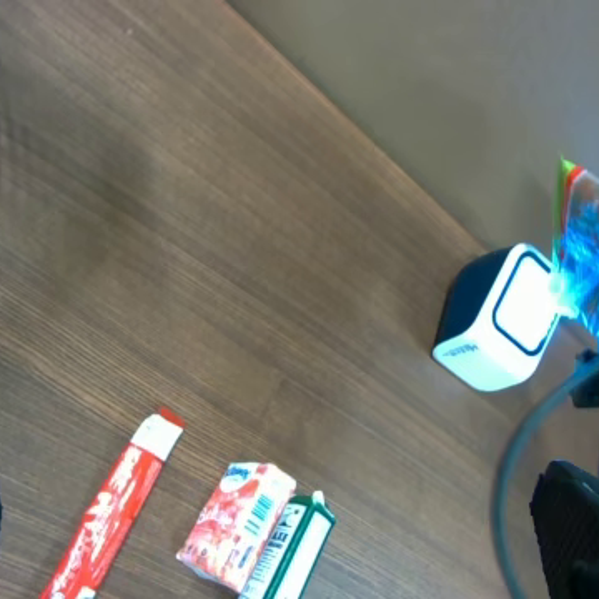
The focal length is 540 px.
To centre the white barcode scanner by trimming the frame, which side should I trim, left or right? left
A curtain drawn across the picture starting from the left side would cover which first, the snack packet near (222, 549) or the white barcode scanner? the snack packet
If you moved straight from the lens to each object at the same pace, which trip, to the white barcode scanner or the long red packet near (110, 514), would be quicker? the long red packet
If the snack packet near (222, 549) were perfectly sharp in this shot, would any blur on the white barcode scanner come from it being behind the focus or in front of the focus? behind the focus
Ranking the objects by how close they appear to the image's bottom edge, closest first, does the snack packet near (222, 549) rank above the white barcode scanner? yes
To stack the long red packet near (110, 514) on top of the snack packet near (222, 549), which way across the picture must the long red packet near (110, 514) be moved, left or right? right
